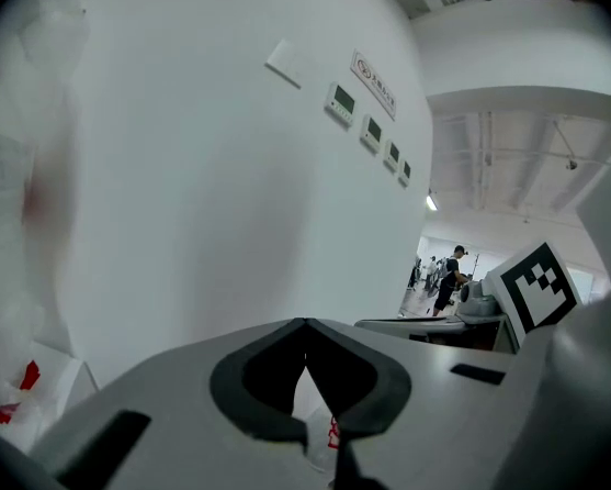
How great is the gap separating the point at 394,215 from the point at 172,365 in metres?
0.66

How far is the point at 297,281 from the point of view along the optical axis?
0.35 meters

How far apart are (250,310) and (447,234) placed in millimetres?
5942

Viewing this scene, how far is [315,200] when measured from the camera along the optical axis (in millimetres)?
336

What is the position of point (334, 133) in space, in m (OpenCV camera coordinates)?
(0.066, -0.251, 0.326)

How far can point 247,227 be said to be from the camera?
0.867ft

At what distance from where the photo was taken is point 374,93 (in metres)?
0.38

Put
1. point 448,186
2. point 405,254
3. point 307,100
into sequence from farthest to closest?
point 448,186
point 405,254
point 307,100

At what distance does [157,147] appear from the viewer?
15.8 cm

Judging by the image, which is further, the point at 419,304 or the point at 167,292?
the point at 419,304

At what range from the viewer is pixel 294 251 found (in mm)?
331

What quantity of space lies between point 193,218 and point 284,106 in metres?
0.26

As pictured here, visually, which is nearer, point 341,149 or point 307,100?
point 307,100

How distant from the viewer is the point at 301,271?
352 millimetres

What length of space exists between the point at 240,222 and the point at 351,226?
281mm

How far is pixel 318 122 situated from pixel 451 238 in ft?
19.43

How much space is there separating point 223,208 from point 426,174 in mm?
977

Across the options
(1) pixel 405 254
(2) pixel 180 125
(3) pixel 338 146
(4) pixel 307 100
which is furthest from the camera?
(1) pixel 405 254

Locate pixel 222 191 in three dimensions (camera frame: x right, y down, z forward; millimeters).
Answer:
(-127, -81, 228)

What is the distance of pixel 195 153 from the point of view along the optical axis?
0.19 meters

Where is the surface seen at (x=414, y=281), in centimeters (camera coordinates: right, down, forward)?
(326.2, 112.3, 442.7)

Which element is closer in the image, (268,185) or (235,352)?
(235,352)

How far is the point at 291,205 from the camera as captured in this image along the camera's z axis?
1.001 feet
